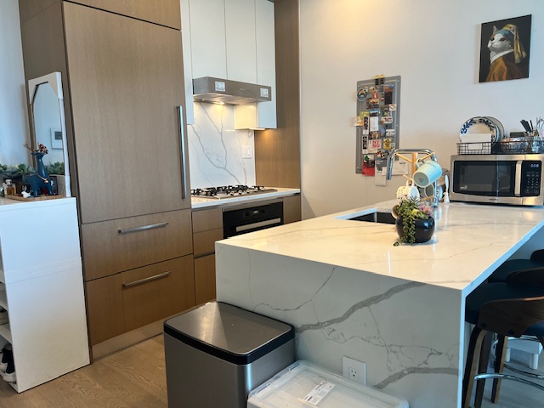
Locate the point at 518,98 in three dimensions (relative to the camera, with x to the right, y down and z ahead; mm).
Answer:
(1704, -733, 2803)

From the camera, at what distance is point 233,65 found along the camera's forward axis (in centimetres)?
360

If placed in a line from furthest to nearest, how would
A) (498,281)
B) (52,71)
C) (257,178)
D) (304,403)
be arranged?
(257,178) > (52,71) > (498,281) > (304,403)

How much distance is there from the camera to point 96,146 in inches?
96.3

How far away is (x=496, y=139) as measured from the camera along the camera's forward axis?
9.11 feet

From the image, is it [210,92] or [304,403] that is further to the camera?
[210,92]

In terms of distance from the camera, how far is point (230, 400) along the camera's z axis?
132 centimetres

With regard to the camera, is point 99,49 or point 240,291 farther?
point 99,49

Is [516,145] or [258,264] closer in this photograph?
[258,264]

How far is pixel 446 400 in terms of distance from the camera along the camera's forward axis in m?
1.16

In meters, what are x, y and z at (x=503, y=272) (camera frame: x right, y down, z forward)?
(1.20, 0.35, 2.10)

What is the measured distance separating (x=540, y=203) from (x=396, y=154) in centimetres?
104

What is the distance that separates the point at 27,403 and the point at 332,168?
2.88 meters

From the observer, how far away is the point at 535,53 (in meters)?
2.73

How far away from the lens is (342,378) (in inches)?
53.4

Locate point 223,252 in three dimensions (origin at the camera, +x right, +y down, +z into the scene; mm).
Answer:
(-205, 205, 1724)

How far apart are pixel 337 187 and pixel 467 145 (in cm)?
134

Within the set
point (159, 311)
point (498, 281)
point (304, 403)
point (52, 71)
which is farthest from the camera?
point (159, 311)

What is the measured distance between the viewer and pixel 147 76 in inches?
106

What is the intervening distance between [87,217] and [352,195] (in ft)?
7.43

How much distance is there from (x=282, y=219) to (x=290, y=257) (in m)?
2.40

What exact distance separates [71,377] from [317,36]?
10.9 ft

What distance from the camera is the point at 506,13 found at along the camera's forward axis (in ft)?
9.21
